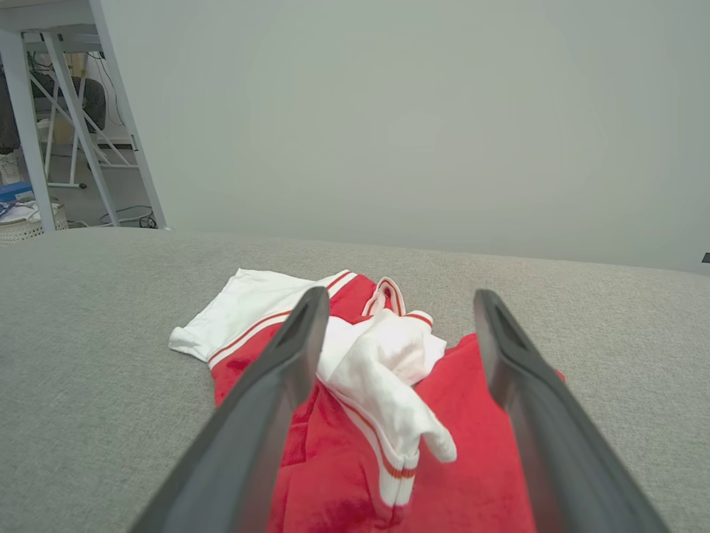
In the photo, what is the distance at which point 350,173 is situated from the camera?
0.709 metres

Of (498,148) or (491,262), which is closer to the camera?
(491,262)

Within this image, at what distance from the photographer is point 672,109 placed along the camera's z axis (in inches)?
19.80

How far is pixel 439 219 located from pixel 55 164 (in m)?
2.670

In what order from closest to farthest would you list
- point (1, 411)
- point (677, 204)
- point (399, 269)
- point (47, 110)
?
point (1, 411)
point (399, 269)
point (677, 204)
point (47, 110)

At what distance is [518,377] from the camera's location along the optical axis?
0.074 meters

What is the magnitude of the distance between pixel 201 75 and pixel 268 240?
40.4 centimetres

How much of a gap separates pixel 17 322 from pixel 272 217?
0.494 meters

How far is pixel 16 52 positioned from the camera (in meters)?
0.988

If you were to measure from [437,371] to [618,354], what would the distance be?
0.180m

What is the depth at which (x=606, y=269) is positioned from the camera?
42.6 centimetres

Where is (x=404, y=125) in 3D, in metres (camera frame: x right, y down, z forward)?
(0.088, -0.250, 0.636)

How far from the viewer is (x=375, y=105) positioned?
2.081ft

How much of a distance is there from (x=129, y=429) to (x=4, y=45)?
1.236 metres

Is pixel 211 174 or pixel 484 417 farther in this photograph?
pixel 211 174

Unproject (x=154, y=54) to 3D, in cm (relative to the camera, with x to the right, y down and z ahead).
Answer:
(-37.9, -40.3, 70.7)

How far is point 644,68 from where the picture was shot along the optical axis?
491 mm

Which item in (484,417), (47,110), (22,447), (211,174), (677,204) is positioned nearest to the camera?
(484,417)

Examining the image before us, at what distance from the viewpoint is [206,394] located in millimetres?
274

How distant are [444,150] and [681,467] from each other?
54.9cm

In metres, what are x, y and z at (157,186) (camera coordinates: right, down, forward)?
(-0.449, -0.182, 0.863)

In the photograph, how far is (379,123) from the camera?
0.647 meters

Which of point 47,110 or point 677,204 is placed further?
point 47,110
